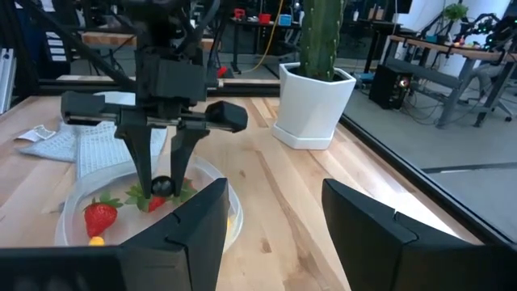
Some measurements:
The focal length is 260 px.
remaining fingertip advance to the white pot at (313, 98)?
[A] 0.34 m
[B] 0.94 m
[C] 0.56 m
A
Estimate the left/right move needed to align the gripper with the white pot at (313, 98).
[A] 0.08 m left
[B] 0.08 m right
B
How deep is the strawberry at (101, 212) relative to the fingertips, in the gripper's pointing direction?
[A] 0.20 m
[B] 0.14 m
B
Left or right of the claw is the strawberry at (101, 212)?
[A] left
[B] right
A
The strawberry at (101, 212): how far above or below the gripper axis, as the wrist camera sees it?
[A] 0.11 m up
[B] 0.11 m down
B
